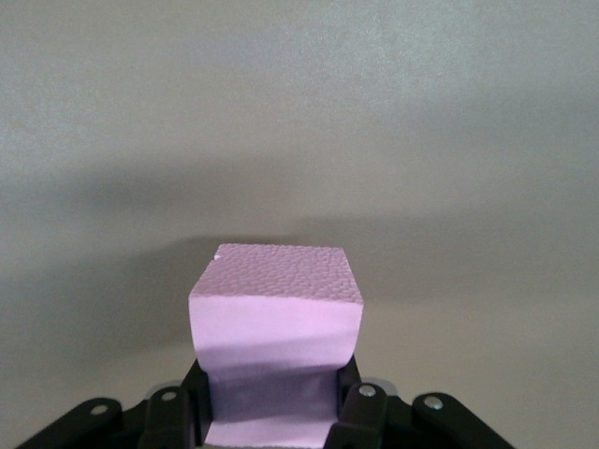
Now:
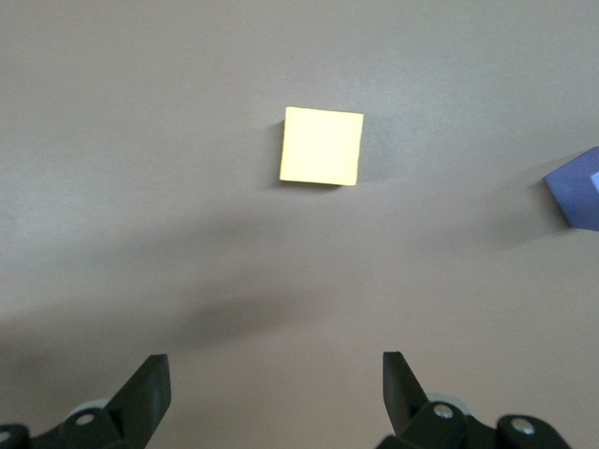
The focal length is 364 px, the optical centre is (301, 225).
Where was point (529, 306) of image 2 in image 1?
out of view
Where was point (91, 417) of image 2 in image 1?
on the gripper
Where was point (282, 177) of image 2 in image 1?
out of view
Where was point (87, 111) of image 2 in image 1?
out of view
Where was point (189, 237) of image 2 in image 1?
out of view
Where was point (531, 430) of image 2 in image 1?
on the gripper
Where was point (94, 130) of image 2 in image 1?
out of view
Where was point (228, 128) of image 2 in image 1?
out of view
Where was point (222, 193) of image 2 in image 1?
out of view
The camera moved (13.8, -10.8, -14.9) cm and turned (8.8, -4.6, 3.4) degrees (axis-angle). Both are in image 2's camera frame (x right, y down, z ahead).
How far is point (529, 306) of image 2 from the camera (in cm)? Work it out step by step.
In image 1: out of view, so can't triangulate
Estimated depth ≈ 37.7 cm
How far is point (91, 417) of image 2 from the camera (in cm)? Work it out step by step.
In image 1: it moves with the camera, so can't triangulate
Estimated depth ≈ 10.3 cm
